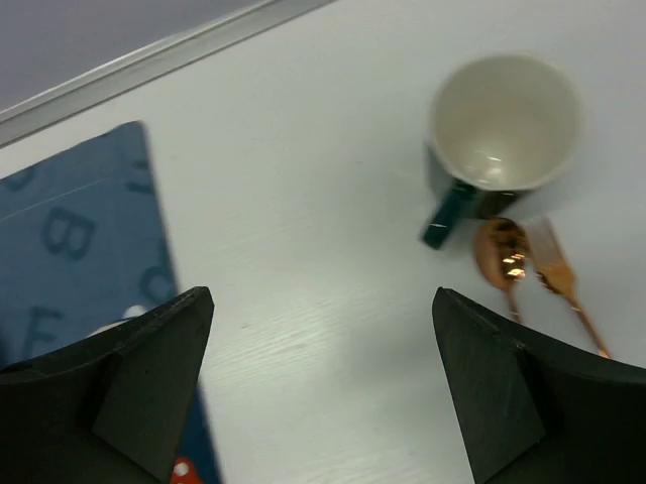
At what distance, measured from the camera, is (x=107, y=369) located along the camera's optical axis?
0.080 metres

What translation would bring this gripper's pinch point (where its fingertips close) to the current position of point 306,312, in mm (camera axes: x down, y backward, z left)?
(38, -178, 11)

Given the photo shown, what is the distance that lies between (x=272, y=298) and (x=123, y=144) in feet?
0.722

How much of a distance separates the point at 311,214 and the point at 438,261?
0.112 meters

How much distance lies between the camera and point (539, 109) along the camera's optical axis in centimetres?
23.7

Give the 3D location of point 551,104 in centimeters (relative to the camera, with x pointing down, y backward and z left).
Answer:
(-8.0, -23.0, -13.6)

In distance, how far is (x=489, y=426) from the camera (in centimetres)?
9.6

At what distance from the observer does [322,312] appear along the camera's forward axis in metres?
0.324

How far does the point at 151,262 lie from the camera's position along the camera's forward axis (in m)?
0.361

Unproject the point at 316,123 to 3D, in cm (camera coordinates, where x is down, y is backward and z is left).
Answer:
(-10.5, -35.8, 0.3)

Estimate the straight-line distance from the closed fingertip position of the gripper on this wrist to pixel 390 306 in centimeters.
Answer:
17.8

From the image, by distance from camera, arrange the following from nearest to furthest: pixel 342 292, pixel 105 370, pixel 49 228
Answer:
pixel 105 370, pixel 342 292, pixel 49 228

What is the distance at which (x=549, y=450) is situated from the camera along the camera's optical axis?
70 mm

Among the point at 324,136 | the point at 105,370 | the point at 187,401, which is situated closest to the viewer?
the point at 105,370

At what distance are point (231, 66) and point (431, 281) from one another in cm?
27.9

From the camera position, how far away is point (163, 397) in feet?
0.348

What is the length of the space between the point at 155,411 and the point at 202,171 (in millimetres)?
298

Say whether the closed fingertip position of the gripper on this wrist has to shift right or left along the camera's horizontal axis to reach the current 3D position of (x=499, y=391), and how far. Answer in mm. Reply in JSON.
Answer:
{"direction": "right", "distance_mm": 41}

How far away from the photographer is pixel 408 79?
0.349m

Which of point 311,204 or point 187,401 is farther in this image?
point 311,204

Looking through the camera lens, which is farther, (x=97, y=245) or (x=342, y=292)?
(x=97, y=245)

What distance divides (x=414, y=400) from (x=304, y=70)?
30.2 centimetres

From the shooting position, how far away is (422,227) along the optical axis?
322mm

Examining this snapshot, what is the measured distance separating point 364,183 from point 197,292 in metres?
0.227

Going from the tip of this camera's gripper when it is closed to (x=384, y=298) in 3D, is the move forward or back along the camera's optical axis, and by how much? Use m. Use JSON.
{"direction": "forward", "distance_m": 0.168}

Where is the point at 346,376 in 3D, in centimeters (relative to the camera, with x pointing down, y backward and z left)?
(10.7, -31.1, -2.1)
